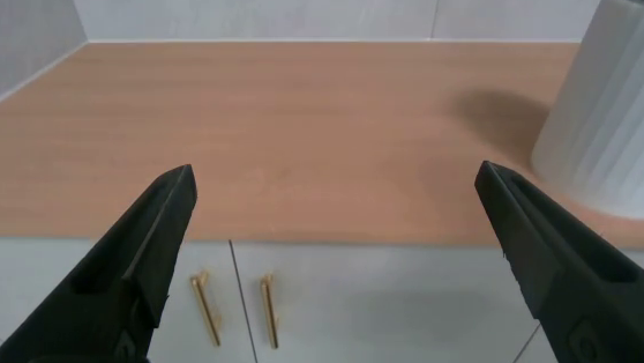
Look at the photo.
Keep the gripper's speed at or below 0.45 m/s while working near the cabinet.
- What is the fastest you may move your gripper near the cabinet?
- You may move it at up to 0.45 m/s.
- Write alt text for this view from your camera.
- A robot's black gripper fingers hover in front of a light brown countertop with a white ribbed object at the right and gold-handled cabinet doors below.
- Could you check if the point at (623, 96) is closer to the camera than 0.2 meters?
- No.
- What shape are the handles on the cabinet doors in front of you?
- Thin, straight bars
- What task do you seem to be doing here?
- Unclear, perhaps approaching a counter or cabinet
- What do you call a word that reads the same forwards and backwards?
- A word that reads the same in both directions is called a palindrome.
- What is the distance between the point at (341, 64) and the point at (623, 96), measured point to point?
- Roughly 0.483 meters.
